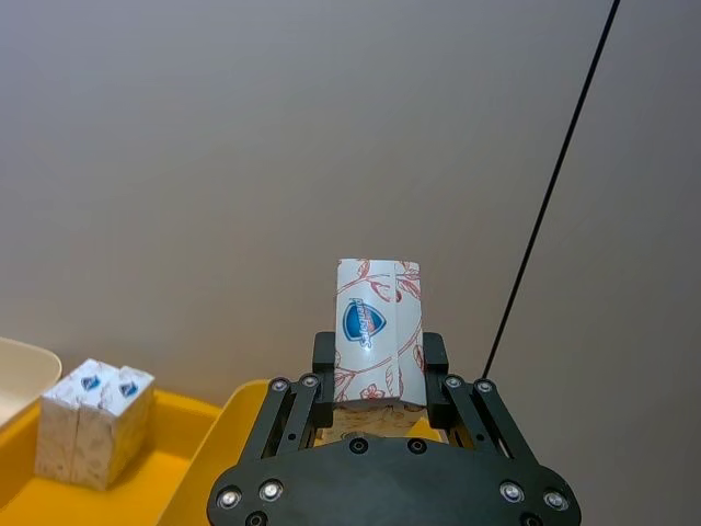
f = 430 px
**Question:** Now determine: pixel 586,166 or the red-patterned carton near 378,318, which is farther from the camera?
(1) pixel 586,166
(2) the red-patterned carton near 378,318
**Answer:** (1) pixel 586,166

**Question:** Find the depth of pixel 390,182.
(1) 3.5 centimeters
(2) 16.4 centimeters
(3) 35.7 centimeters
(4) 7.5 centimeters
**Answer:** (3) 35.7 centimeters

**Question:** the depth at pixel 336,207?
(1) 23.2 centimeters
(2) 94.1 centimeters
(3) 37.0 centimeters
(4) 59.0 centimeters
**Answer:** (3) 37.0 centimeters

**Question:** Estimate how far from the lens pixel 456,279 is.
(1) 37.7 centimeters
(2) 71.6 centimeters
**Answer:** (1) 37.7 centimeters

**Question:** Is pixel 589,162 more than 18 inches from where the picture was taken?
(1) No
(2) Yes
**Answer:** (1) No

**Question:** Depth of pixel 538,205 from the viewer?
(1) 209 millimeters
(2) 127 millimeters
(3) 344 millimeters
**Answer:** (3) 344 millimeters

